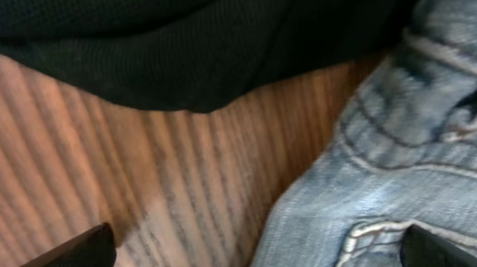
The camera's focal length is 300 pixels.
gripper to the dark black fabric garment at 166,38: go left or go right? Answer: My answer: left.
